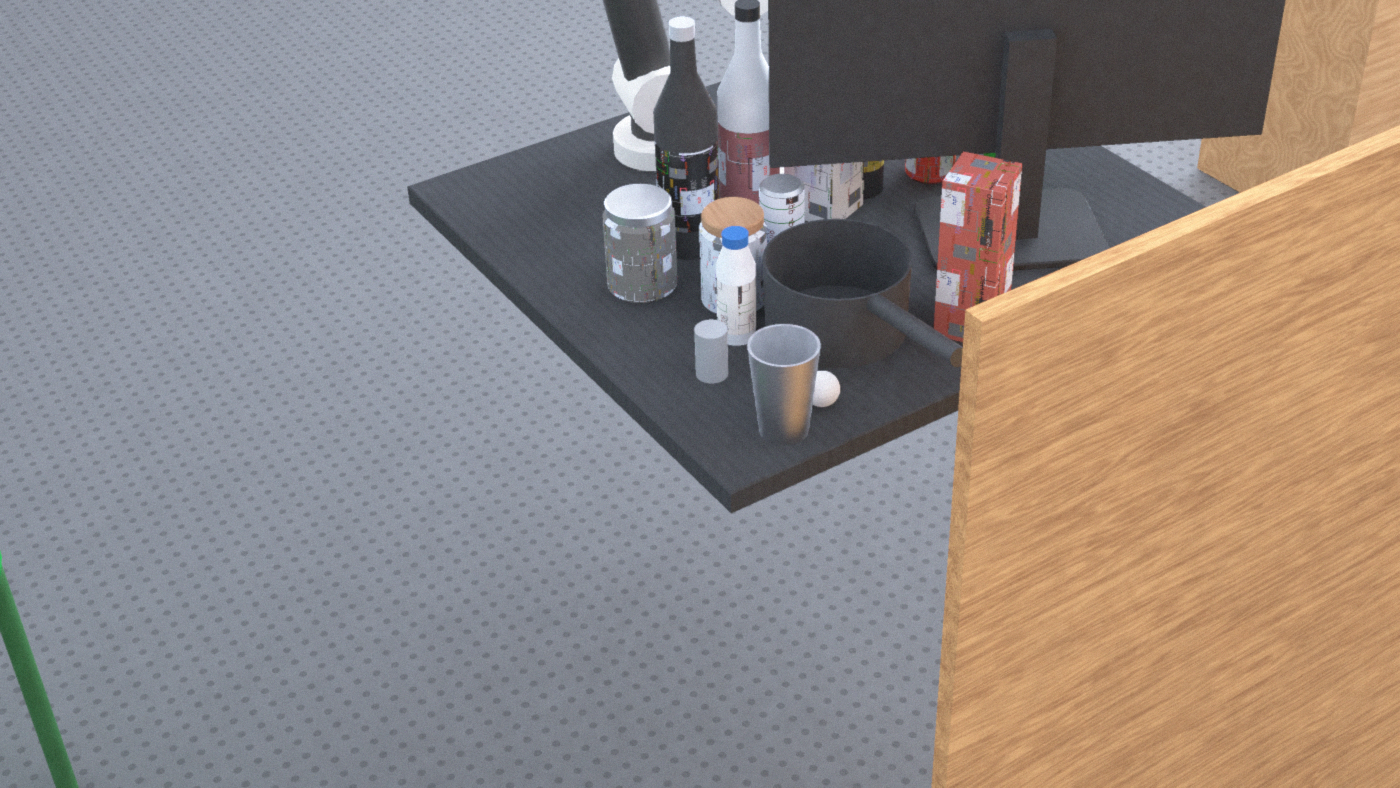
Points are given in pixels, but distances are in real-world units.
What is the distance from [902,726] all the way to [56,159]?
2.335 metres

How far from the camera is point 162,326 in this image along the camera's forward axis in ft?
11.235

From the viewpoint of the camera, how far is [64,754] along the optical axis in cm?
249.0

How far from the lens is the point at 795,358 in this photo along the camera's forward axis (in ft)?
6.521

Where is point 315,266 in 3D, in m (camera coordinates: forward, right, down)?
(3.572, -0.742, -0.246)

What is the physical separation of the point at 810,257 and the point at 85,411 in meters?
1.592

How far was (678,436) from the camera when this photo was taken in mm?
2007

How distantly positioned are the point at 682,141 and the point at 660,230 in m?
0.115

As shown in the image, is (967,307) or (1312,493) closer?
(1312,493)

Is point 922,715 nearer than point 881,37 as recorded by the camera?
No

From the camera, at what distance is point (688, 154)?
86.43 inches

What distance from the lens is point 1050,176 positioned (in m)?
2.420

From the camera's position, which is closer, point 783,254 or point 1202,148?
point 783,254

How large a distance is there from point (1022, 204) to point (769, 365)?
507 millimetres

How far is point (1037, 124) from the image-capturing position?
7.176ft

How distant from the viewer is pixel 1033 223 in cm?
227.1

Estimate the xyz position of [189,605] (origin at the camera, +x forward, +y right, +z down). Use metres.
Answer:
(2.825, -0.779, 0.323)

